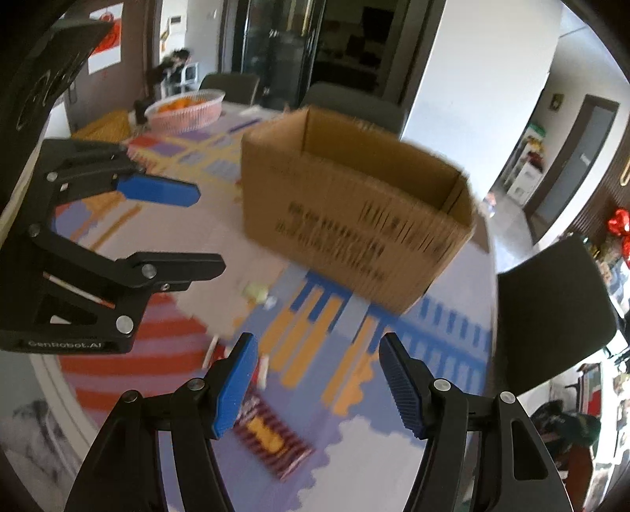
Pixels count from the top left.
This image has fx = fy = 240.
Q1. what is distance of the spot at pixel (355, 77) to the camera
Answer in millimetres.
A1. 2486 mm

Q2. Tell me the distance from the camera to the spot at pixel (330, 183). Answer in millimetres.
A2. 196 mm

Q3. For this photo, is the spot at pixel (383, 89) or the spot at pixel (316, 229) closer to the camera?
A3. The spot at pixel (316, 229)

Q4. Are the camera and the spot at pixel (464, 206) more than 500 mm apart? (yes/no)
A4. No

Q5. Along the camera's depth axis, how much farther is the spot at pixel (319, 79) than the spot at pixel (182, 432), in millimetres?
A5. 2651 mm

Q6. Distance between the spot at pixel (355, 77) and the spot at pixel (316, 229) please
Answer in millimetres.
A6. 3455 mm

